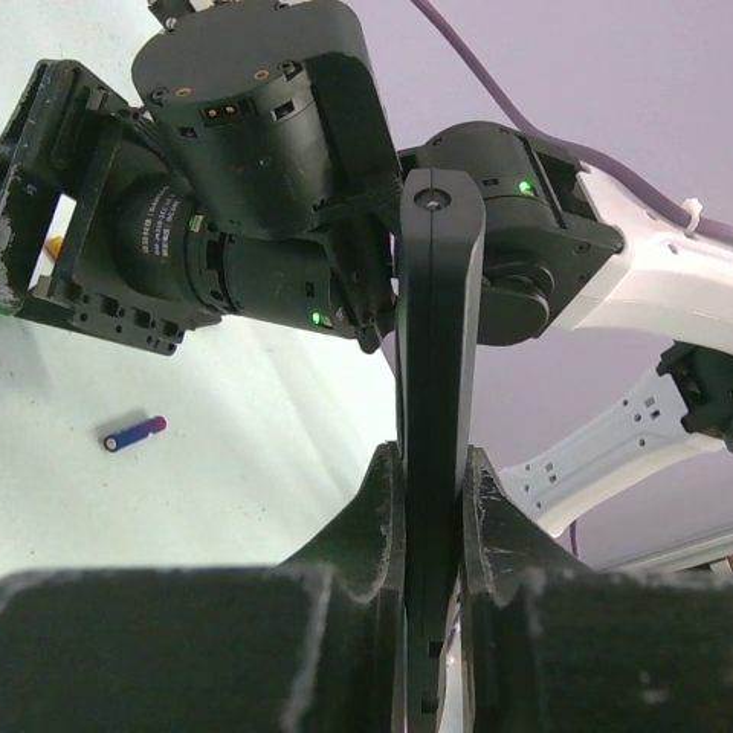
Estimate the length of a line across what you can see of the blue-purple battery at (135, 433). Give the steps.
Real size ≈ 4.0 cm
Opposite edges: (104, 446), (165, 422)
Size in the image = √((165 − 104)² + (446 − 422)²) = 66 px
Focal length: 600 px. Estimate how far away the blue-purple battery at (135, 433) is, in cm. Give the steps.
Depth = focal length × real size / size in the image = 600 × 4.0 / 66 = 36.4 cm
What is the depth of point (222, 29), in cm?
17.3
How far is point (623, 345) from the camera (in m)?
0.802
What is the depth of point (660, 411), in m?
0.422
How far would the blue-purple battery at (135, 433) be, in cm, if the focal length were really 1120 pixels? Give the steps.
Depth = focal length × real size / size in the image = 1120 × 4.0 / 66 = 67.9 cm
